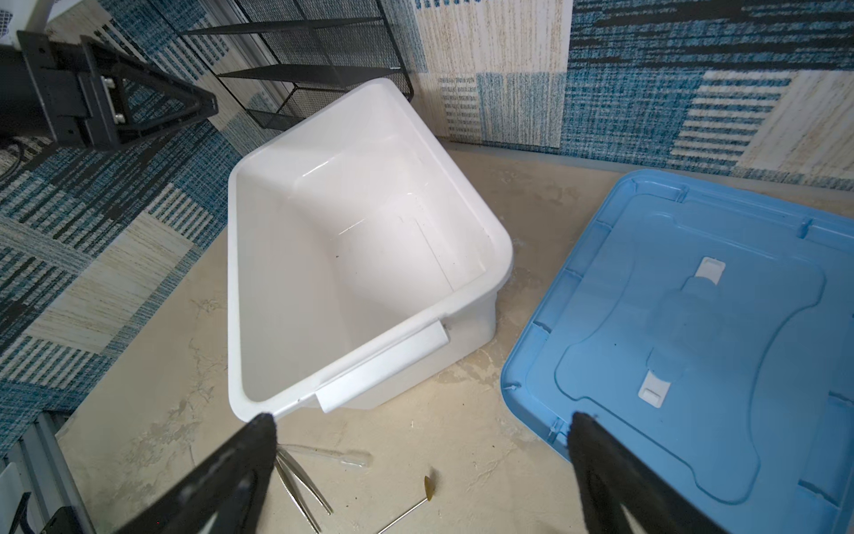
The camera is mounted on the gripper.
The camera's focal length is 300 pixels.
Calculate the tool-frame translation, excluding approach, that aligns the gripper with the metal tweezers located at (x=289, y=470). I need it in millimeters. The in-plane displacement from the gripper axis to the metal tweezers located at (x=289, y=470) amounts to 156 mm left and 279 mm down.
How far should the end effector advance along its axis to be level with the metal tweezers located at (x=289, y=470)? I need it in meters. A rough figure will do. Looks like 0.16 m.
